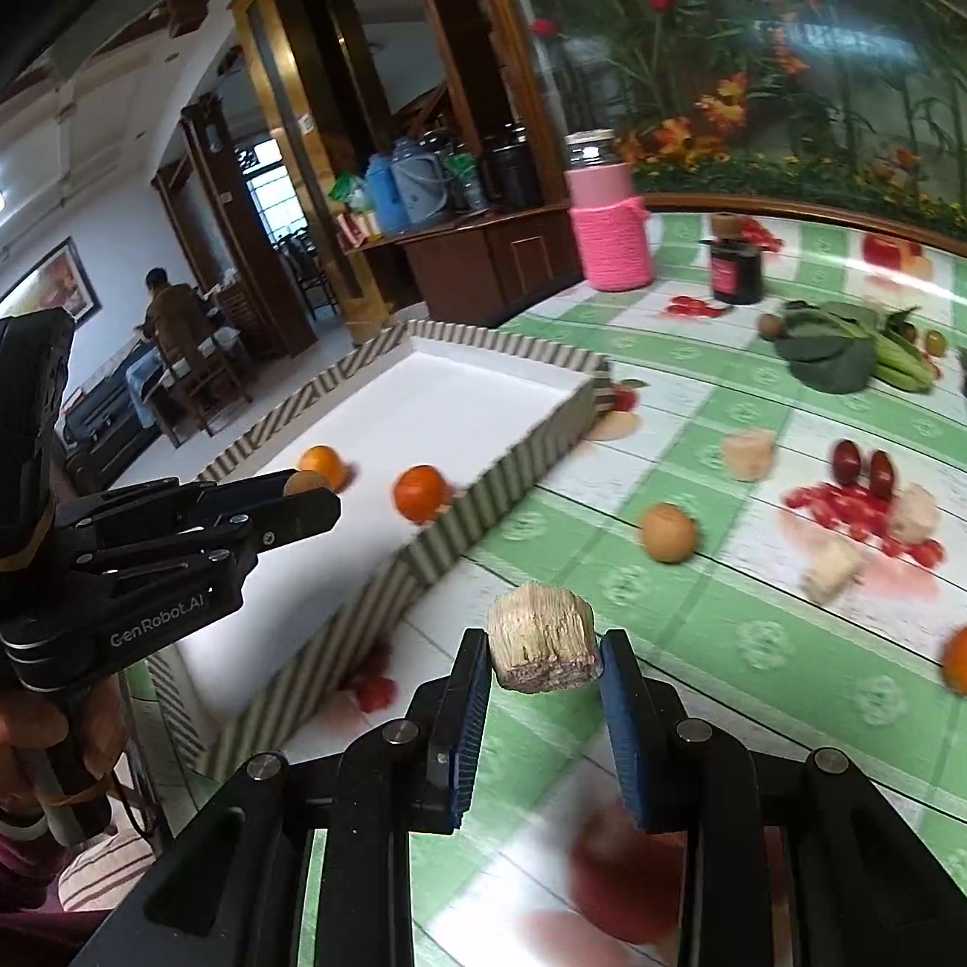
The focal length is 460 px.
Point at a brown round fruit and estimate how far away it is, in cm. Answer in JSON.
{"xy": [881, 474], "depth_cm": 18.8}
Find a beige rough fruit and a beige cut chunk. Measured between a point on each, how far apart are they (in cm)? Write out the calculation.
Beige rough fruit: pixel (542, 643), depth ≈ 10.5 cm
Beige cut chunk: pixel (836, 565), depth ≈ 15.6 cm
Difference in the image plane ≈ 12.0 cm
Depth difference = 15.6 - 10.5 = 5.1 cm
Total distance = sqrt(difference in the image plane^2 + depth difference^2) = sqrt(12.0^2 + 5.1^2) = 13.0 cm
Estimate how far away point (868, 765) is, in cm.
12.0
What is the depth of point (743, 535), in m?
0.21
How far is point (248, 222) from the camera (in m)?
2.35
